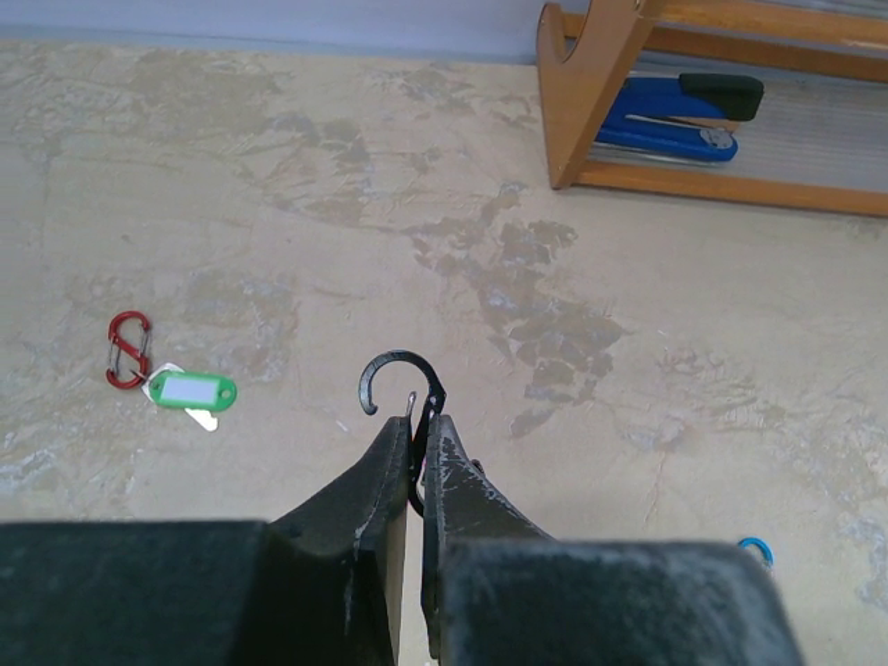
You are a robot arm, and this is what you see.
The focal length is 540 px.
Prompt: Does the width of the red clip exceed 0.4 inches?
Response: yes

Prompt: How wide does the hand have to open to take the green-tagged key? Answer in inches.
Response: 0.8

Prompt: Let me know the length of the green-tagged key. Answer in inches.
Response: 1.9

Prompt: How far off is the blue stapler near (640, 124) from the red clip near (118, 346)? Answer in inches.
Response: 16.5

